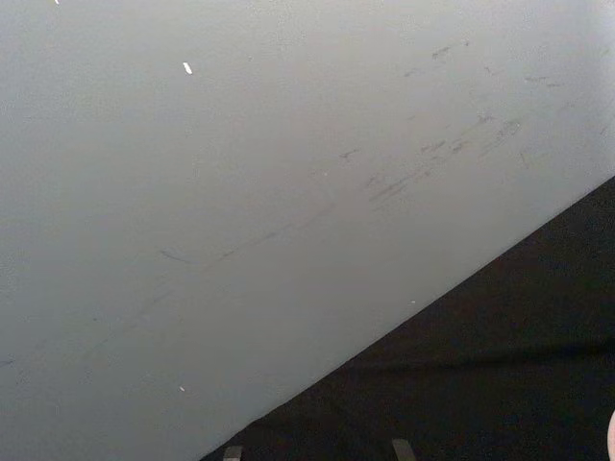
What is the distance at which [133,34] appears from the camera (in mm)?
330

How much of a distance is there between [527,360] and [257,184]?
307 millimetres

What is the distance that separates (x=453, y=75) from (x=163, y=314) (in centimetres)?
41.8

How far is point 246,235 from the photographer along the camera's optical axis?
15.41 inches

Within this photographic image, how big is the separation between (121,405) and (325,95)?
0.38 m

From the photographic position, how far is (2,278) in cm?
33.3

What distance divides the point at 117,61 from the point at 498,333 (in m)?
0.45

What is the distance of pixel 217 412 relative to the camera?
1.379 feet

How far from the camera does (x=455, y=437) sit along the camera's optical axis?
30.8cm

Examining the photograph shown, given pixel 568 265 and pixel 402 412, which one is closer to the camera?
pixel 402 412

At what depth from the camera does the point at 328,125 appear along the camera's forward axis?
39.8cm

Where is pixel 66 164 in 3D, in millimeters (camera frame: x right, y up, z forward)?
(-213, 53, 330)

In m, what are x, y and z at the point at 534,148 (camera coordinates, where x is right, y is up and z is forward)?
(0.304, 0.103, 0.507)

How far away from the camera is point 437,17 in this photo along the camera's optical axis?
422 mm

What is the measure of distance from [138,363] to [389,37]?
43.0cm

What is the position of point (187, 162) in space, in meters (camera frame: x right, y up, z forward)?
(-0.116, 0.059, 0.361)

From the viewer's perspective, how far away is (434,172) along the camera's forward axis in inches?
17.80

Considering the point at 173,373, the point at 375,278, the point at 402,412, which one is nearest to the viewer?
the point at 402,412

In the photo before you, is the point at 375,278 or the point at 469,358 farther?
the point at 375,278

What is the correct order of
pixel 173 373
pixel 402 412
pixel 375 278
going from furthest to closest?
pixel 375 278, pixel 173 373, pixel 402 412

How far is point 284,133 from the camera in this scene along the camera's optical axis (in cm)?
38.6

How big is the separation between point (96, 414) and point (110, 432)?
2.7 cm
